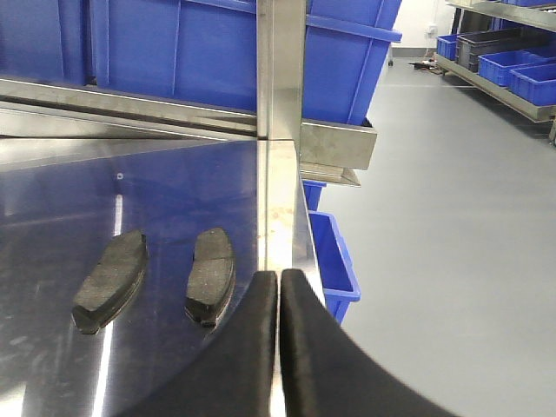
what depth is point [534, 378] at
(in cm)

127.9

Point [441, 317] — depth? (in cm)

149.3

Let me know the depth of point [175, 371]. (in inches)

10.7

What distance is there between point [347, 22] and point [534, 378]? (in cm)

120.3

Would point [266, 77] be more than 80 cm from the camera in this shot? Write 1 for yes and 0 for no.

0

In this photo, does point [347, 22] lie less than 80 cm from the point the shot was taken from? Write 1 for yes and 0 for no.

1

